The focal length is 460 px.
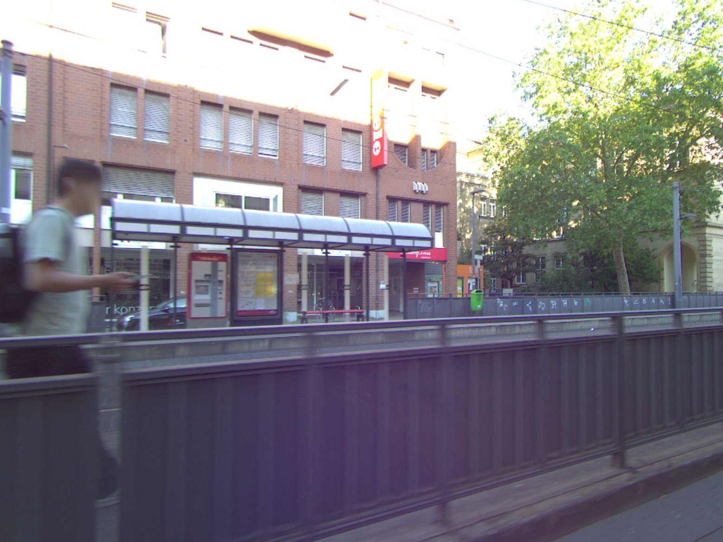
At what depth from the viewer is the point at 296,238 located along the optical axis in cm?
1168

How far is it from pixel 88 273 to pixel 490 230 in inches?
1758

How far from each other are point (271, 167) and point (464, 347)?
15.0 metres

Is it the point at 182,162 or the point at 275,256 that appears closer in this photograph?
the point at 275,256

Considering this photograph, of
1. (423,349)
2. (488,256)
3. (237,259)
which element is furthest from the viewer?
(488,256)

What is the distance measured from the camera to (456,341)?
1162 centimetres

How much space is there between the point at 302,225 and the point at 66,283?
9550 millimetres

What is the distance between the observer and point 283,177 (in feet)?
74.0

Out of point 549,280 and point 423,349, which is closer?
point 423,349

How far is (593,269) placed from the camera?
121 feet

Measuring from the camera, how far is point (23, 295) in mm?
2167

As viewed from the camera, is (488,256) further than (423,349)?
Yes

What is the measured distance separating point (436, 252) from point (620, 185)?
11517 millimetres

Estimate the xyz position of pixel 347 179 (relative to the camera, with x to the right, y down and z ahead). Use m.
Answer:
(-0.74, -4.62, 24.20)

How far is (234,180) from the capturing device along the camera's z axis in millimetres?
21710

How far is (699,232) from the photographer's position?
3518 cm

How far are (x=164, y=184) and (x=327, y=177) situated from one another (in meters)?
7.65

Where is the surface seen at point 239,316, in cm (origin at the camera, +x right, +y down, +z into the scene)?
(-329, 118, 1244)

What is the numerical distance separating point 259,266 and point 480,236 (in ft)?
113

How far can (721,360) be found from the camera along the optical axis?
355 cm

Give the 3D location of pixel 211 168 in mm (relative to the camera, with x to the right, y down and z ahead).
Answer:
(-6769, -4457, 20999)

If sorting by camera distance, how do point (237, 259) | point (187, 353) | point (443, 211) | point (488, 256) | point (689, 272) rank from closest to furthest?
point (187, 353) < point (237, 259) < point (443, 211) < point (689, 272) < point (488, 256)

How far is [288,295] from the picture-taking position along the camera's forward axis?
73.9 ft
